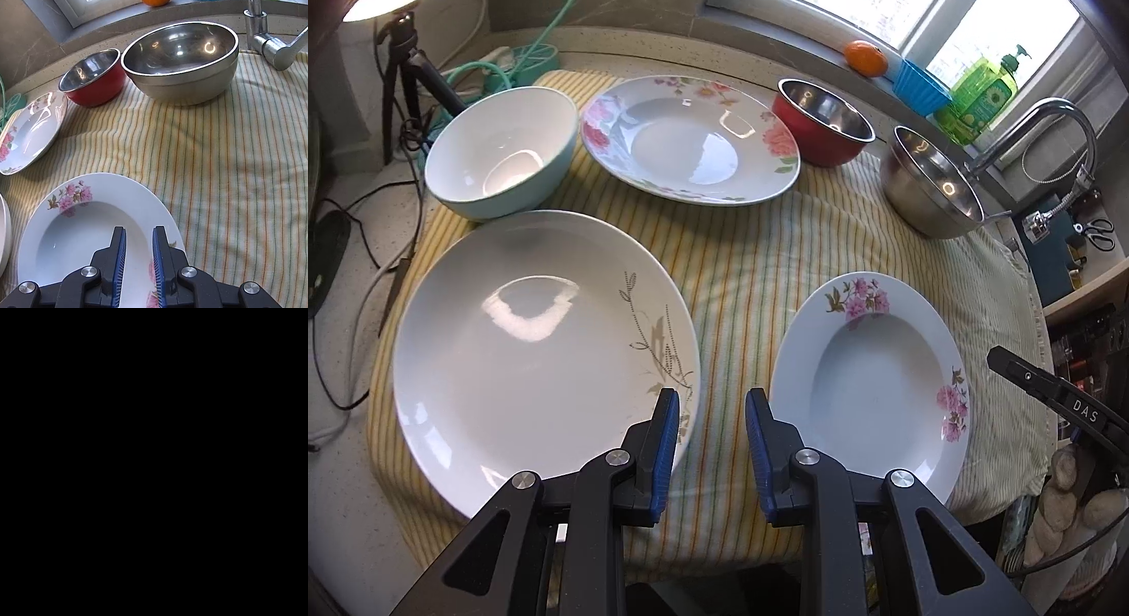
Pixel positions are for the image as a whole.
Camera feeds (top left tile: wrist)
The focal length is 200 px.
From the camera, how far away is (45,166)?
283 mm

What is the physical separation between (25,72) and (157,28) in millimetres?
423

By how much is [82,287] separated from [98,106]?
28.9cm

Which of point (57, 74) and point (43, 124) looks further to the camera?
point (57, 74)

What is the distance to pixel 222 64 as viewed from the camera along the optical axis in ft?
0.588

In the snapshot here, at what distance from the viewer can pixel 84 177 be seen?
21.2 cm

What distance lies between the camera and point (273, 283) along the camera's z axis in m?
0.127

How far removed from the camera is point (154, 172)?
217 millimetres

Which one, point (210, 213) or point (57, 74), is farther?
point (57, 74)

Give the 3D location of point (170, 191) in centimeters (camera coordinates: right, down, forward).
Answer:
(1.7, 3.7, 20.2)

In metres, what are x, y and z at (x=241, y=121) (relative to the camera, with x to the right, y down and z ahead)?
(0.100, -0.040, 0.219)

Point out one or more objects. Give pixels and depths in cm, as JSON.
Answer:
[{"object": "small pink-flowered soup plate", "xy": [78, 241], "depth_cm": 19.9}]

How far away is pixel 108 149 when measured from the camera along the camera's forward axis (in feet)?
0.838

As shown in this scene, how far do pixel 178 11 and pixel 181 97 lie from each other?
294 millimetres

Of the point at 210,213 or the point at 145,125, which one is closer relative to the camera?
the point at 210,213

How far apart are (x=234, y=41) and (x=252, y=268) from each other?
0.764 ft

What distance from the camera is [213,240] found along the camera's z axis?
165 mm

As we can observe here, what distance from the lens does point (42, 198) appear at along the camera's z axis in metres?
0.256
